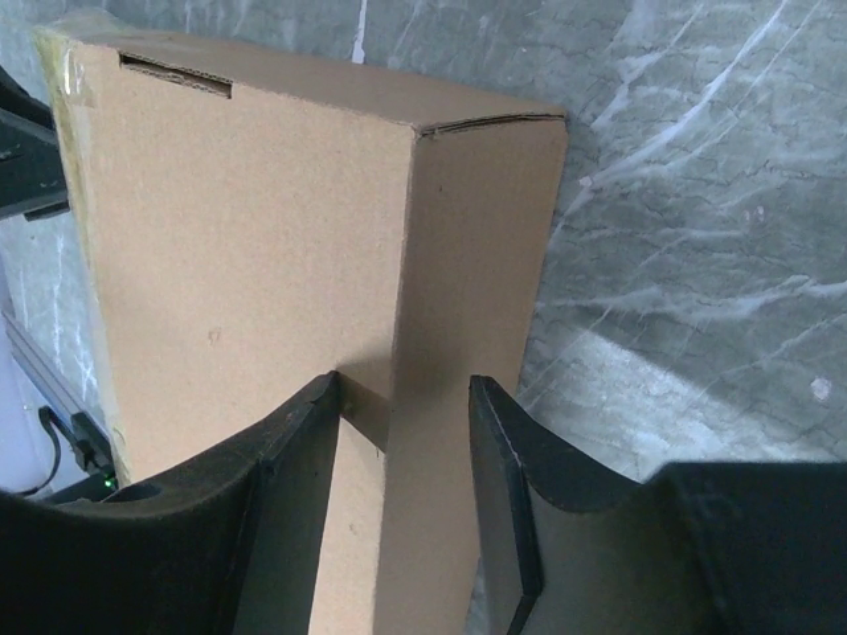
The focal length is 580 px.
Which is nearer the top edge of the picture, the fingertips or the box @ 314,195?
the box @ 314,195
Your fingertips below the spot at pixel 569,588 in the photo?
no
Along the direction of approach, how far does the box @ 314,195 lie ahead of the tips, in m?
0.025 meters
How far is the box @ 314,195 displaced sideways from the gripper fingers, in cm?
left 2.1 centimeters
